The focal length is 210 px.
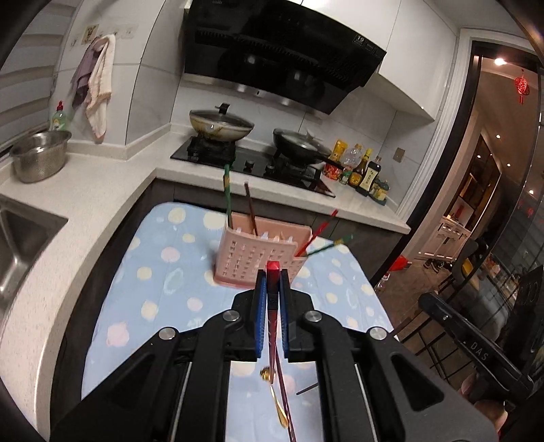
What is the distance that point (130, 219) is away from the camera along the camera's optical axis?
0.481m

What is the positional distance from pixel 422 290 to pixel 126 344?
2842 mm

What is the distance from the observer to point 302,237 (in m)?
0.465

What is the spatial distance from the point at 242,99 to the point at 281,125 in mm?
293

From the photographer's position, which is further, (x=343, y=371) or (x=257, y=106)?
(x=257, y=106)

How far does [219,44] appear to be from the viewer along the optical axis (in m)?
0.716

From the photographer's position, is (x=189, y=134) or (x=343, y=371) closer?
(x=343, y=371)

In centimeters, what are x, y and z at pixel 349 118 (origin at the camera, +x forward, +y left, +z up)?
(121.8, -51.9, 68.6)

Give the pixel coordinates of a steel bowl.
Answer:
(39, 155)

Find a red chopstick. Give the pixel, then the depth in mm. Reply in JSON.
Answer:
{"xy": [272, 302], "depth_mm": 114}

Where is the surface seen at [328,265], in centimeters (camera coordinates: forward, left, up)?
(61.4, -17.4, -13.8)

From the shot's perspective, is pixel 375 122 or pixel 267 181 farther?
pixel 375 122

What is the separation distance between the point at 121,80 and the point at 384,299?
2.360 meters

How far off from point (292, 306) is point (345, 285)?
53.4cm

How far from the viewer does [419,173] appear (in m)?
0.999

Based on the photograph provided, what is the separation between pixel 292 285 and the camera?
1.624 ft

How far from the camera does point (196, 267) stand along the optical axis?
0.434 metres

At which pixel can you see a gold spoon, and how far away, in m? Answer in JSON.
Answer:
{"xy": [276, 400], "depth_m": 0.247}

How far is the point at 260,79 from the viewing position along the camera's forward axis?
0.935 meters

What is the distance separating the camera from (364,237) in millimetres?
1018
